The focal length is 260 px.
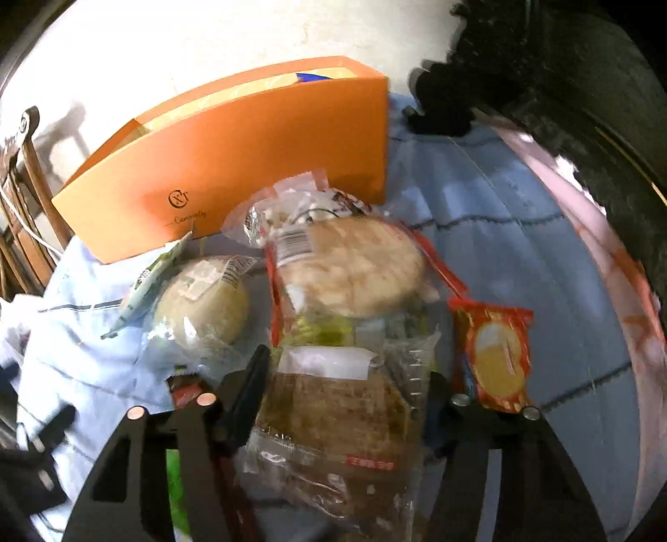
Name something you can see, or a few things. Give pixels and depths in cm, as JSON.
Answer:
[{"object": "brown bread pack", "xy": [333, 421], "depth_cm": 8.4}, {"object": "orange box", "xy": [249, 154], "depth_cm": 16.7}]

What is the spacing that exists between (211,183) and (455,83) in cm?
34.1

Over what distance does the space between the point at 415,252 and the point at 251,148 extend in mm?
135

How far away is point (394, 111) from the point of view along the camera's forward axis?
341 mm

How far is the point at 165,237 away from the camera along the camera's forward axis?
0.715ft

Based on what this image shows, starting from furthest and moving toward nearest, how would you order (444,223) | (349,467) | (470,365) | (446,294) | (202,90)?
1. (202,90)
2. (444,223)
3. (446,294)
4. (470,365)
5. (349,467)

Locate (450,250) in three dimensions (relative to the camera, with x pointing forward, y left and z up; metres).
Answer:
(0.191, -0.092, 0.027)

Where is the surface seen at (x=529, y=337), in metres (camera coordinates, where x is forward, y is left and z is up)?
(0.145, -0.140, -0.038)

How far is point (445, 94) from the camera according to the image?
26.6cm

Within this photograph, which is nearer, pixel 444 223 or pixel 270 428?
pixel 270 428

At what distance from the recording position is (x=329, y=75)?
27.0 centimetres

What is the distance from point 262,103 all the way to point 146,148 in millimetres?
97

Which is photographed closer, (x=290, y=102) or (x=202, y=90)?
(x=290, y=102)

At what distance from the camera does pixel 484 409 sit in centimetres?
7.0

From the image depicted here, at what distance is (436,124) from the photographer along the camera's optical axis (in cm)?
30.5

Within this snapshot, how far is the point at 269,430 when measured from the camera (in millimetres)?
88

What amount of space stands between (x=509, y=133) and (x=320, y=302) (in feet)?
1.32

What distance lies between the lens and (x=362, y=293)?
0.13 m
